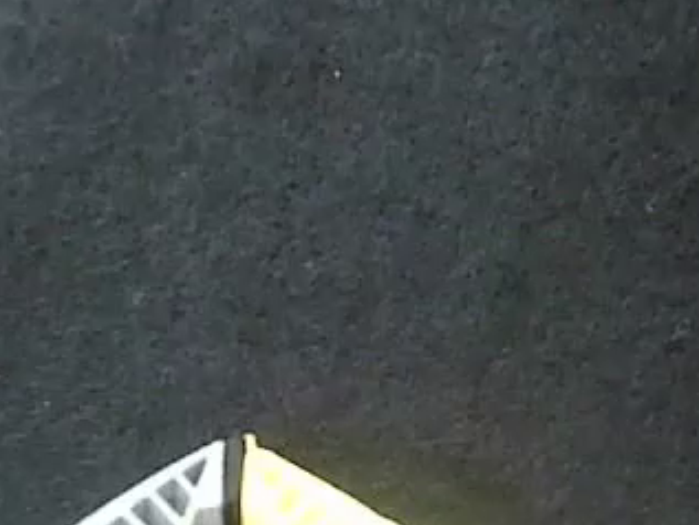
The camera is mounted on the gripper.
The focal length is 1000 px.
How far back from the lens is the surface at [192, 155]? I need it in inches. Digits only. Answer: 5.4
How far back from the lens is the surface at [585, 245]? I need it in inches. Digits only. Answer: 5.4
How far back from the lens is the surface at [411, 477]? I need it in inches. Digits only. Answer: 5.3
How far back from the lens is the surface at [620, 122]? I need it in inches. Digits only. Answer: 5.5
